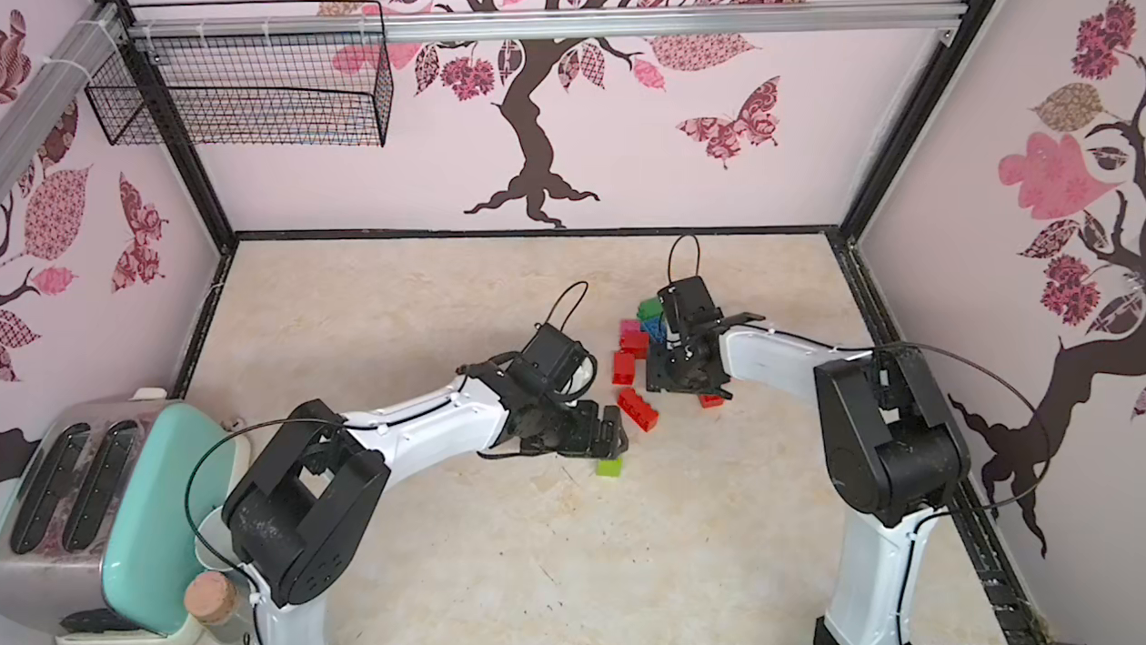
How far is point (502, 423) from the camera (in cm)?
64.8
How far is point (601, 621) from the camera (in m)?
0.814
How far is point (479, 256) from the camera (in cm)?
122.2
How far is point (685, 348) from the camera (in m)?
0.777
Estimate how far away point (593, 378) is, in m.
0.763
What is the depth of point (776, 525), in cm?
88.8
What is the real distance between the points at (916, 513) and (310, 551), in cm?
49.3
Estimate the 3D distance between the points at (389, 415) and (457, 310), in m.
0.583
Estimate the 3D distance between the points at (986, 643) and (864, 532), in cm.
41.7
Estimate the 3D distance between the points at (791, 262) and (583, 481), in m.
0.589
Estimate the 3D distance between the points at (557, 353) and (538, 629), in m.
0.358
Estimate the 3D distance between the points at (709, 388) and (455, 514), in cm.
39.6
